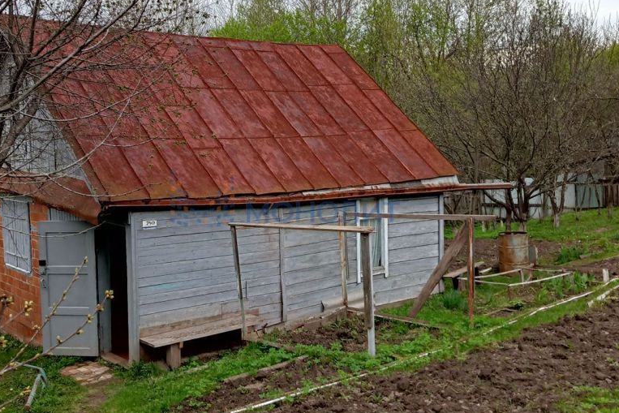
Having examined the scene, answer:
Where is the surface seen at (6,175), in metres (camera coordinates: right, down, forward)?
(-2.02, -0.20, 4.17)

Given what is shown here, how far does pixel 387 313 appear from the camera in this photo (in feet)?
35.1

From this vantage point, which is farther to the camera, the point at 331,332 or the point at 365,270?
the point at 331,332

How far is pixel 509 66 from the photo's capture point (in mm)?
15438

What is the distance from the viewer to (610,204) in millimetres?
21891

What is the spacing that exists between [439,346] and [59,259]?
5449 millimetres

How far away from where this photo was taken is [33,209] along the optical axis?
391 inches

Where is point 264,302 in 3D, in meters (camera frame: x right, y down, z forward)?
(-0.70, 1.48, 9.83)

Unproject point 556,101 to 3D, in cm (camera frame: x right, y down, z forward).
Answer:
(569, -242, 1500)

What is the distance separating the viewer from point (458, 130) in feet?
57.5

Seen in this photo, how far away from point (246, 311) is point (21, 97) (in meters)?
5.40

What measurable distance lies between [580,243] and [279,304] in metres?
10.6

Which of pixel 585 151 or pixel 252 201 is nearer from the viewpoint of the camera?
pixel 252 201

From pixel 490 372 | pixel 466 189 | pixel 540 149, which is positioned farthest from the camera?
pixel 540 149

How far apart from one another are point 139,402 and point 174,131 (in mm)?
4334

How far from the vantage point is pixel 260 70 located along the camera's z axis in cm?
1239

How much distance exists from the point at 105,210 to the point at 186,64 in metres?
3.86

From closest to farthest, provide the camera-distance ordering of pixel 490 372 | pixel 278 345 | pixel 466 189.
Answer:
1. pixel 490 372
2. pixel 278 345
3. pixel 466 189

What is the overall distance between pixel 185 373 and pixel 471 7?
21.4 m

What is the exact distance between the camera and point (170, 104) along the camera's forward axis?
9300 mm

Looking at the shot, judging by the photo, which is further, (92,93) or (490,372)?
(92,93)

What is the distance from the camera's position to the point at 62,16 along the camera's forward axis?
7.82 meters

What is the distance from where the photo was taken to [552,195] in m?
19.9
